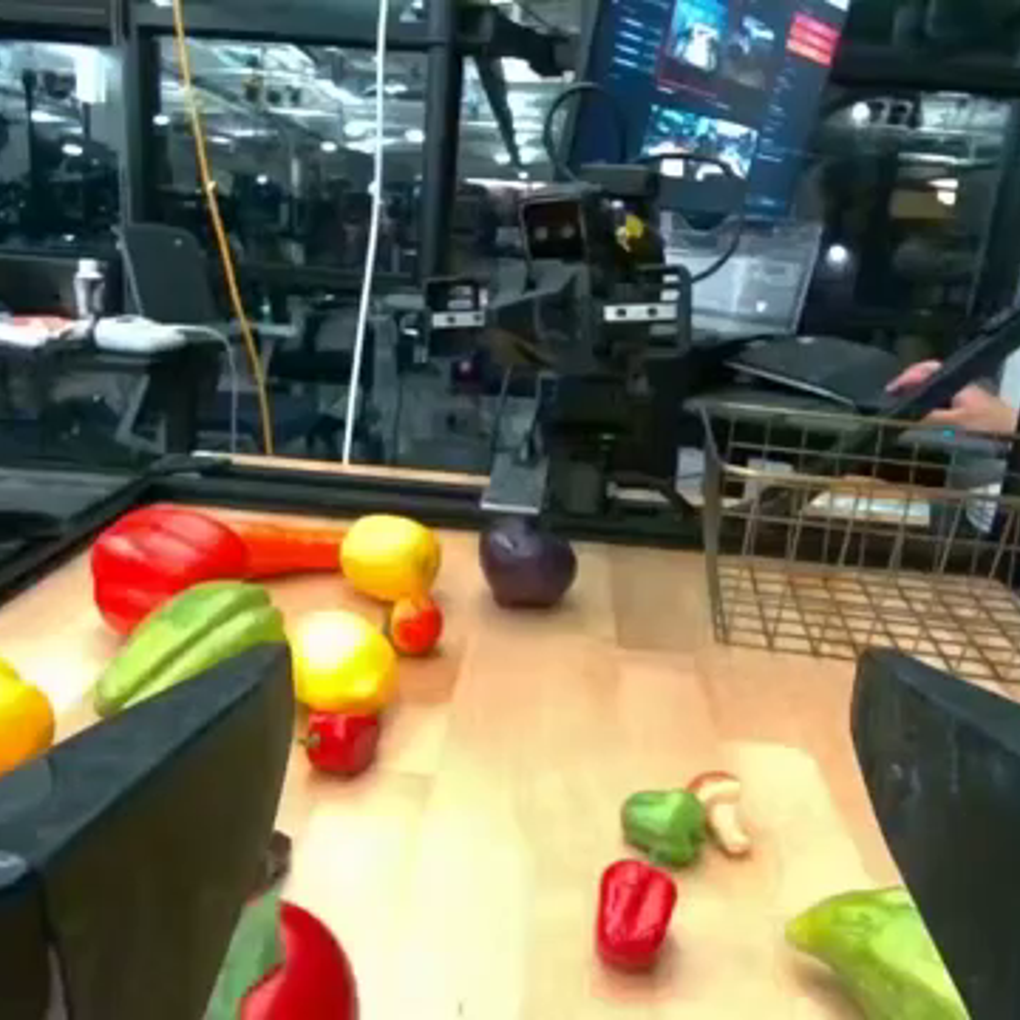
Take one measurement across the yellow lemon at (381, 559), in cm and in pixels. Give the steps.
Physical size ≈ 6.7 cm
Opposite edges: (341, 559), (440, 559)
Size in the image = 440 − 341 = 99 px
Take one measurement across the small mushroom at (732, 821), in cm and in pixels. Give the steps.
Physical size ≈ 3.5 cm
Opposite edges: (709, 774), (748, 852)
Size in the image = √((748 − 709)² + (852 − 774)²) = 87 px
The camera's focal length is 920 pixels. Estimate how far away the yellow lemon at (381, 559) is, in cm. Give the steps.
Distance from the camera = focal length × physical size ÷ size in the image = 920 × 6.7 ÷ 99 = 62.3 cm
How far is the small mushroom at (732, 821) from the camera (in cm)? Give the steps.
Distance from the camera = focal length × physical size ÷ size in the image = 920 × 3.5 ÷ 87 = 37.0 cm
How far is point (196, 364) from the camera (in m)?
2.335
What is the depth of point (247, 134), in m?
3.022
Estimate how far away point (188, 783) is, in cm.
7.7
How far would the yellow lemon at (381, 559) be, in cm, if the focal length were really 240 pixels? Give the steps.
Distance from the camera = focal length × physical size ÷ size in the image = 240 × 6.7 ÷ 99 = 16.2 cm
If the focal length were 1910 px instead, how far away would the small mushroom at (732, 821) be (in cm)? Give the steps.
Distance from the camera = focal length × physical size ÷ size in the image = 1910 × 3.5 ÷ 87 = 76.8 cm
